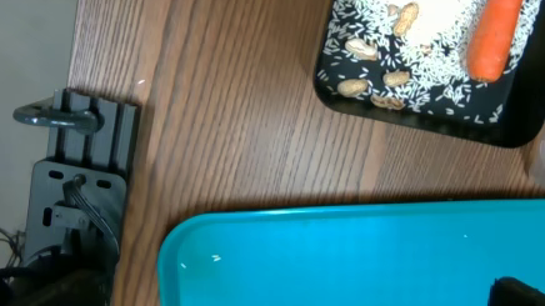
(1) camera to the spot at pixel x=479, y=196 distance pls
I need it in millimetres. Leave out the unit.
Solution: 360
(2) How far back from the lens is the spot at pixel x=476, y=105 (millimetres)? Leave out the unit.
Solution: 338
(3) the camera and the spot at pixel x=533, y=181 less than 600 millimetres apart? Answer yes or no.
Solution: yes
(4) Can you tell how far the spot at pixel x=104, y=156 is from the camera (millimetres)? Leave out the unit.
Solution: 319
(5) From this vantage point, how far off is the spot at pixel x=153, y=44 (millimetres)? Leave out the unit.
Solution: 320
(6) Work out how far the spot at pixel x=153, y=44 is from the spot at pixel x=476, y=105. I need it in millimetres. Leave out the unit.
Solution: 272
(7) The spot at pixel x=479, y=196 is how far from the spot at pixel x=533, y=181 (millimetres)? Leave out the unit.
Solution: 53
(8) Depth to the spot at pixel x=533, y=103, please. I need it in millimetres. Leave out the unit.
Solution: 321
